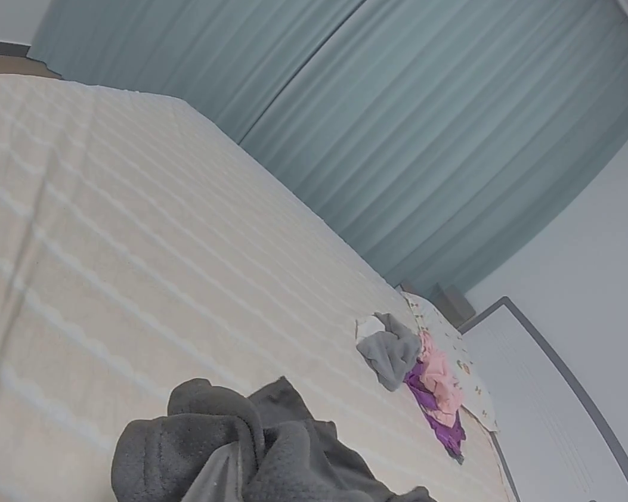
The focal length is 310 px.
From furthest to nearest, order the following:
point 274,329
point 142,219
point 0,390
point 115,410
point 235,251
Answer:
point 235,251, point 274,329, point 142,219, point 115,410, point 0,390

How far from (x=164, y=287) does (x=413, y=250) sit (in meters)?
1.756

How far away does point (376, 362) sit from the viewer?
2.258ft

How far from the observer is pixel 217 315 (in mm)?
417

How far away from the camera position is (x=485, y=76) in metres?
1.545

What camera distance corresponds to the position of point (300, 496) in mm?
62

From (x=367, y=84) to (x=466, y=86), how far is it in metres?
0.553

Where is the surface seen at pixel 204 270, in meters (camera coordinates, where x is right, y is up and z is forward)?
(-0.174, -0.029, 0.471)

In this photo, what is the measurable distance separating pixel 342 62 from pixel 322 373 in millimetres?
1576

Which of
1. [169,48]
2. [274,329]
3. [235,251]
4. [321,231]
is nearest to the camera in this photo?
[274,329]

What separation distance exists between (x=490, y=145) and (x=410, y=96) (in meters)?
0.543

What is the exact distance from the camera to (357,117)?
5.380 feet

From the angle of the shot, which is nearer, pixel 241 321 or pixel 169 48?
pixel 241 321

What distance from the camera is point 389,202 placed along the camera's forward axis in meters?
1.813

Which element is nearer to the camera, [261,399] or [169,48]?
[261,399]

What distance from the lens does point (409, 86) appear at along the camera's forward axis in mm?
1578

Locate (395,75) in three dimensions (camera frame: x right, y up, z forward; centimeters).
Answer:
(45.0, 92.6, 155.6)

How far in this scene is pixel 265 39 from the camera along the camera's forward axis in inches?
57.92

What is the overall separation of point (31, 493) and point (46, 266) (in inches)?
8.93

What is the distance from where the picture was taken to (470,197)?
180.4 centimetres

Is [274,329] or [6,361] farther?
[274,329]

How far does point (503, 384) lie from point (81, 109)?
186.3 cm

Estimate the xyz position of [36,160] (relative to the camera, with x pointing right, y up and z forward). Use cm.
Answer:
(-39.2, 14.9, 33.4)
